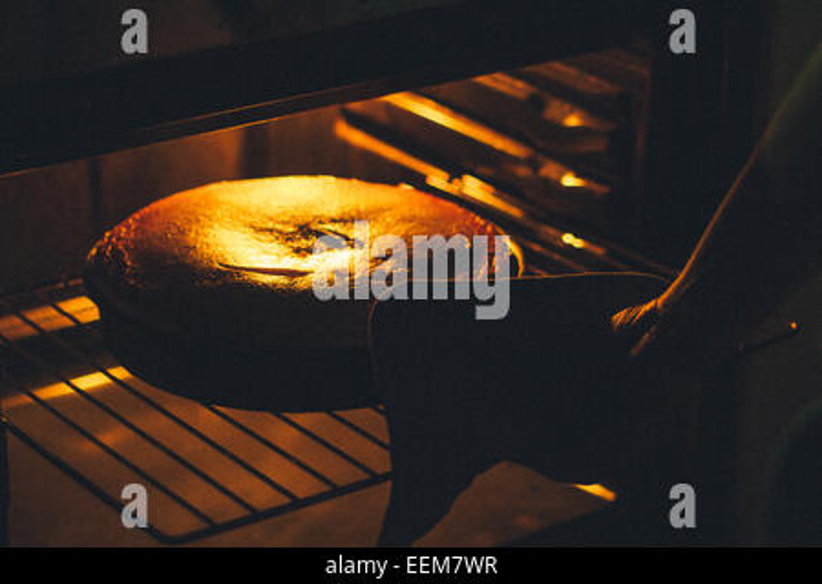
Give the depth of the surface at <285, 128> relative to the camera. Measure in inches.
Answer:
58.0
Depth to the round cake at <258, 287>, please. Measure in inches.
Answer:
45.4
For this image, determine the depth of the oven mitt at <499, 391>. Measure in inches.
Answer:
39.7
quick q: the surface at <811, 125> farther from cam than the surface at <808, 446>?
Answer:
no
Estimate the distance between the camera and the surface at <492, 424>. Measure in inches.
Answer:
40.0
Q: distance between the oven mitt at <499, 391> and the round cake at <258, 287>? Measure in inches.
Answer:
8.3
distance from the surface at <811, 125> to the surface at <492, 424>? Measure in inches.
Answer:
9.5
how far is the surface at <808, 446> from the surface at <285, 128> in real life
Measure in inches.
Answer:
20.1
